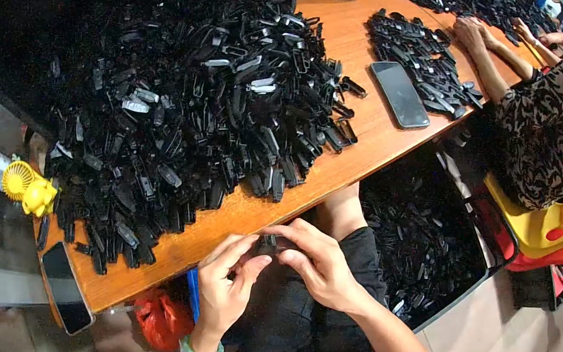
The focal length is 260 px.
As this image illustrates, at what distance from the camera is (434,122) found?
45.1cm

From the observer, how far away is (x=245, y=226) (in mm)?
380

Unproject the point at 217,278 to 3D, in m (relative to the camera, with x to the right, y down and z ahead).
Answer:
(-0.064, 0.103, 0.245)

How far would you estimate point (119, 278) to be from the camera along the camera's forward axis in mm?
343

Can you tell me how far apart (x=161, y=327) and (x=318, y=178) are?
2.506 feet

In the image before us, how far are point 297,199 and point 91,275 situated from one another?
38.3 cm

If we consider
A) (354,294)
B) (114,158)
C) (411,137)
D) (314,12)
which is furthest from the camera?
(314,12)

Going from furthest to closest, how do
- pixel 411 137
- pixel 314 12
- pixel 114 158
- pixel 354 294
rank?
pixel 314 12 → pixel 411 137 → pixel 114 158 → pixel 354 294

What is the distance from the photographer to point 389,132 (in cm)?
44.6

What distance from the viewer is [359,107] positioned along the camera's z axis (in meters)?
0.459

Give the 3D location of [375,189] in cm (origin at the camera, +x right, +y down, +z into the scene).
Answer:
(30.2, 4.0, 79.7)

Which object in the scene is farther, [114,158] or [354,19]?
[354,19]

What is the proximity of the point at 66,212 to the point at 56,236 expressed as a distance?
0.059 m

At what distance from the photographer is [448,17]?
0.639 meters

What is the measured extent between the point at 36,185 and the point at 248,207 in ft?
1.299

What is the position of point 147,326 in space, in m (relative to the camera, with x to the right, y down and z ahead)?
(-0.470, 0.528, 0.723)

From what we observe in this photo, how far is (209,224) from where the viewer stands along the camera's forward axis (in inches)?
14.94

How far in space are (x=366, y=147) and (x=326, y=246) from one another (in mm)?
229

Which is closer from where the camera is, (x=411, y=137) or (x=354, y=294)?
(x=354, y=294)

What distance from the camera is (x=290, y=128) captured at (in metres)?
0.395

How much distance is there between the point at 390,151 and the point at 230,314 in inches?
14.26

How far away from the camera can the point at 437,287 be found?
0.653 meters

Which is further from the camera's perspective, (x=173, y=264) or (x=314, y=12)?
(x=314, y=12)
